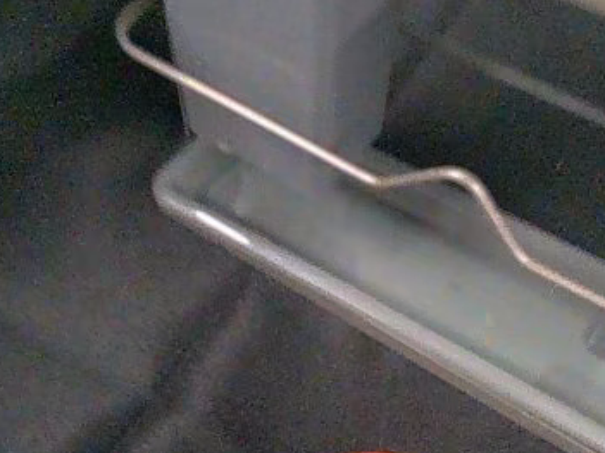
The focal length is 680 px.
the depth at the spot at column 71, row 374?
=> 234 mm
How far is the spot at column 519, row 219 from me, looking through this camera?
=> 278 mm
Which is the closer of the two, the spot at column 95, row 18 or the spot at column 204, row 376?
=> the spot at column 204, row 376
